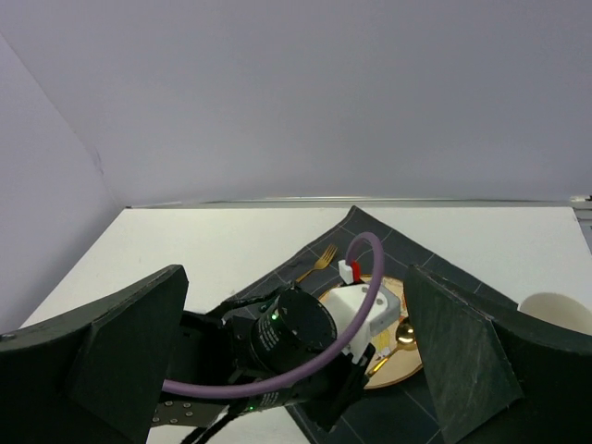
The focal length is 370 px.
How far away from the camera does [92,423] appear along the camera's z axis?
3.26 inches

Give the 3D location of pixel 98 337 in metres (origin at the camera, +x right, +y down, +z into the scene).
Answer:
(-0.046, 0.027, 0.085)

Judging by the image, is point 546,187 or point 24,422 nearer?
point 24,422

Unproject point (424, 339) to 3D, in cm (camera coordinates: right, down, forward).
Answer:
(4.5, 4.1, 12.4)

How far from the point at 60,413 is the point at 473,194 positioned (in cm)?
82.6

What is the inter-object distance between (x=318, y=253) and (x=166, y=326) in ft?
2.025

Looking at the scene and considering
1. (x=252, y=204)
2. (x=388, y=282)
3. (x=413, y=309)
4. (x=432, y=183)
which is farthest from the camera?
(x=252, y=204)

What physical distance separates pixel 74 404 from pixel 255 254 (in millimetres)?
710

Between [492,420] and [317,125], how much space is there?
0.715m

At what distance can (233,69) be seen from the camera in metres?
0.714

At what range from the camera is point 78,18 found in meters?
0.723

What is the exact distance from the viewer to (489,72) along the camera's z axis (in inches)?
23.55

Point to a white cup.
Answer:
(560, 310)

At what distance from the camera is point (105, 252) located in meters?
0.924

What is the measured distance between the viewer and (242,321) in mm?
302

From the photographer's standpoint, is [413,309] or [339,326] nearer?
[413,309]

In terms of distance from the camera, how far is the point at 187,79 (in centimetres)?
75.6

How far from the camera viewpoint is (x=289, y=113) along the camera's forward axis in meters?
0.751
